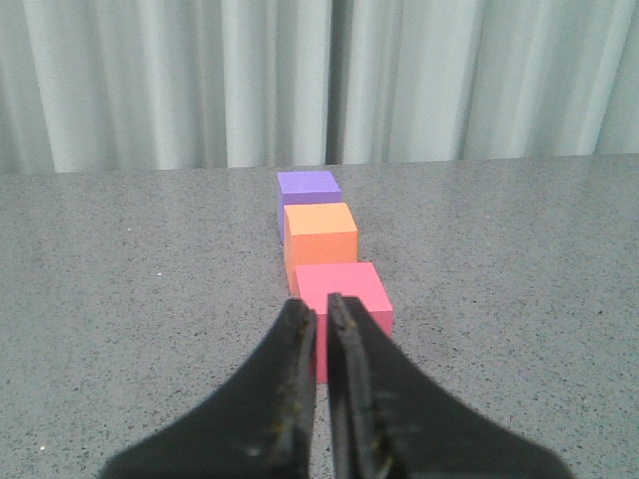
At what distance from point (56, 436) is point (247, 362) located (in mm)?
284

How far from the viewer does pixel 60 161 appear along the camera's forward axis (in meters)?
0.671

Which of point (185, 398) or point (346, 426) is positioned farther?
point (185, 398)

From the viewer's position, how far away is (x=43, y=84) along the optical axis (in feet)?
2.039

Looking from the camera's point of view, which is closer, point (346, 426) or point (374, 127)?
point (346, 426)

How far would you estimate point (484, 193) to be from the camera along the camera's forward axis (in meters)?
0.659

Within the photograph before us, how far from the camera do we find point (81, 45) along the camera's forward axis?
62.6 centimetres

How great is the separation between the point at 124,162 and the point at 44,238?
0.765 ft

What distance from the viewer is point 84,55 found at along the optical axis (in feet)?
2.076

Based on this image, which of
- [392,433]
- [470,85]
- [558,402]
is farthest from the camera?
[470,85]

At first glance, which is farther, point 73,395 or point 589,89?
point 589,89

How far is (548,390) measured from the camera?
0.355 m

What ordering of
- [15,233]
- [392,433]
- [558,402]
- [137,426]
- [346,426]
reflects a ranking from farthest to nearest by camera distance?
[15,233] > [558,402] > [137,426] > [346,426] > [392,433]

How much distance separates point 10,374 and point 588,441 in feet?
1.268

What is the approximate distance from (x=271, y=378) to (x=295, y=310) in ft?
0.100

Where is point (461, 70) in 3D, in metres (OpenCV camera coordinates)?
(0.204, -0.243, 0.705)

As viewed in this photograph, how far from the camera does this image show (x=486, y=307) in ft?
1.439

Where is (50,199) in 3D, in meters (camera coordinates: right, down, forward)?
(-0.325, -0.048, 0.602)

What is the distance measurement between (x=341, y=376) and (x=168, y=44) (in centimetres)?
63.7

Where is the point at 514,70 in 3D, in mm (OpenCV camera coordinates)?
(294, -254, 739)

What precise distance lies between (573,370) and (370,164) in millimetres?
442

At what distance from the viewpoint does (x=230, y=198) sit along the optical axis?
2.039 feet

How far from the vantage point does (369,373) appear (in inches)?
3.22
